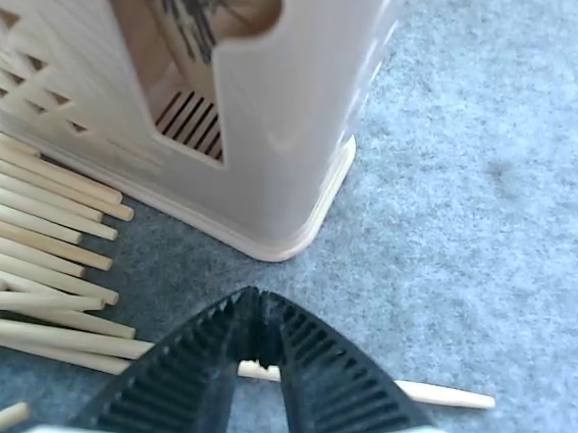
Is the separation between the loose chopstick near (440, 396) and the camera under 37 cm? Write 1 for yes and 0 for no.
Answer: 1
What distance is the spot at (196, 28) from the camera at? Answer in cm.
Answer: Roughly 8.6 cm
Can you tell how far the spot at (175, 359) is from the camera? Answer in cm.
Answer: Roughly 9.5 cm
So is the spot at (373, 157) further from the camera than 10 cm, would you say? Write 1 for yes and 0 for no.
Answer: 1
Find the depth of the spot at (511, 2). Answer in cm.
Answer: Roughly 24.1 cm
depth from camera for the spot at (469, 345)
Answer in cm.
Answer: Roughly 16.6 cm
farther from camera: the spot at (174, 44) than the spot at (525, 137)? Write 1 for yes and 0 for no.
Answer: 0
